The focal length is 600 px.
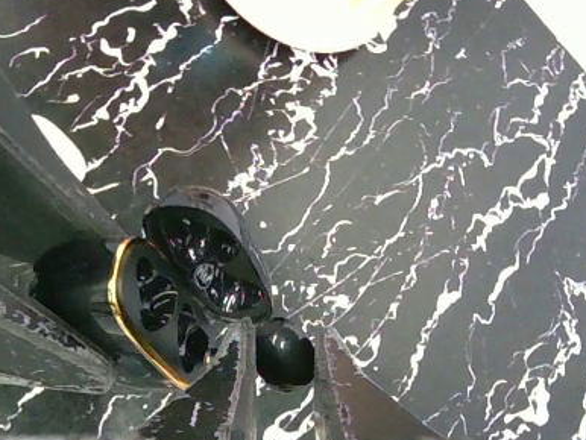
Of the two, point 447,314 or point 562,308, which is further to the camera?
point 562,308

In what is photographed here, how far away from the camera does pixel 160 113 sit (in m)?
0.428

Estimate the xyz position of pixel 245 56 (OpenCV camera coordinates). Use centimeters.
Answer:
(-3.7, -12.6, 47.2)

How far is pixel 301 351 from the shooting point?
0.141 metres

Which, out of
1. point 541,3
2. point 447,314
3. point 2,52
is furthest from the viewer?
point 541,3

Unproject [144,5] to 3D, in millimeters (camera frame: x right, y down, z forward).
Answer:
(-109, -157, 447)

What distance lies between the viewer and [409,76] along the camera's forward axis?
0.541m

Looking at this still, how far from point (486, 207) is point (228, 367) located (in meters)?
0.469

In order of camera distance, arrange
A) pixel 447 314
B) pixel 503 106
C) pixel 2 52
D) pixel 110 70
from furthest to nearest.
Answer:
1. pixel 503 106
2. pixel 447 314
3. pixel 110 70
4. pixel 2 52

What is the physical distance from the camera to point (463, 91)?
22.26 inches

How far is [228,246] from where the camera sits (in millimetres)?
143

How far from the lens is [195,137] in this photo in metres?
0.434

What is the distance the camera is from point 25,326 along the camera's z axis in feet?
0.381

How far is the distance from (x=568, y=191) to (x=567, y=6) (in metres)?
0.198

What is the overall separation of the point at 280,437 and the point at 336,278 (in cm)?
12.4

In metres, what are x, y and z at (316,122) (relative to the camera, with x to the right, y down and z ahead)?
(0.019, -0.078, 0.483)

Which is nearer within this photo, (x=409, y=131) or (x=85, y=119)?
(x=85, y=119)

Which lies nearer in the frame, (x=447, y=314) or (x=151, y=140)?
(x=151, y=140)

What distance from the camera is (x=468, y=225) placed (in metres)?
0.521

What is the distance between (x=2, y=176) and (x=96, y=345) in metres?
0.042

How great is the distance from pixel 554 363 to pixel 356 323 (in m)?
0.206

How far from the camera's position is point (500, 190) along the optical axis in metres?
0.550

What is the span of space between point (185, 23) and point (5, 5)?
0.124 metres
